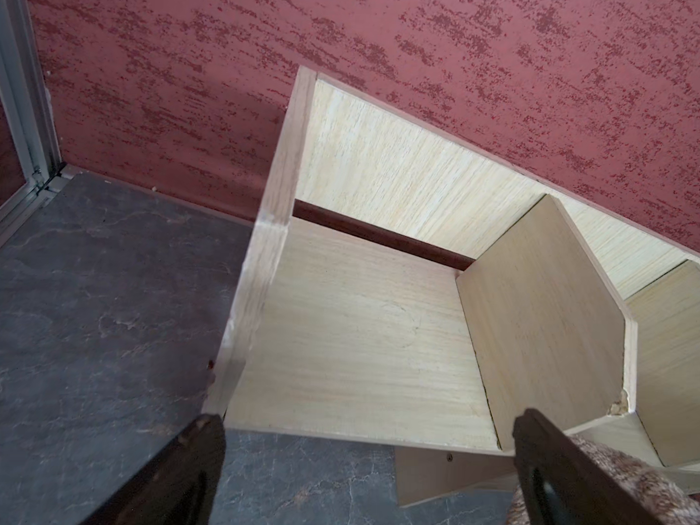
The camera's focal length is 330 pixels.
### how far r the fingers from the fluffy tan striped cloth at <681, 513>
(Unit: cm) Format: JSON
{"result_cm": 22.4}

